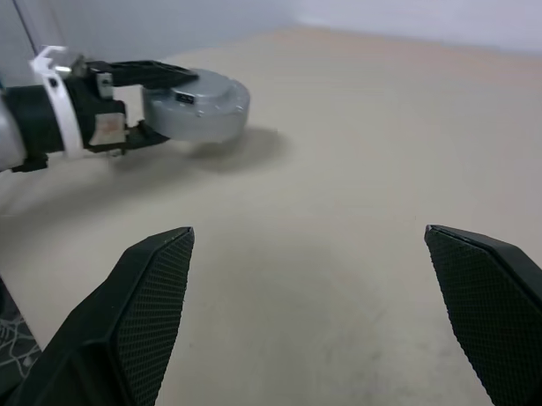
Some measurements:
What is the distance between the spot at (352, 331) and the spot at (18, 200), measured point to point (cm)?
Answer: roughly 30.0cm
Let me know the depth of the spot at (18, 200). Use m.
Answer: 0.302m.
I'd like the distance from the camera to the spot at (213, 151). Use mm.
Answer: Looks like 348mm.
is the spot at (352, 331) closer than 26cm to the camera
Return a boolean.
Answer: True
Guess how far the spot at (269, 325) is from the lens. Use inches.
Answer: Its depth is about 7.6in.
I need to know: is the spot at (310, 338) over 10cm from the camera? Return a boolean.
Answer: True
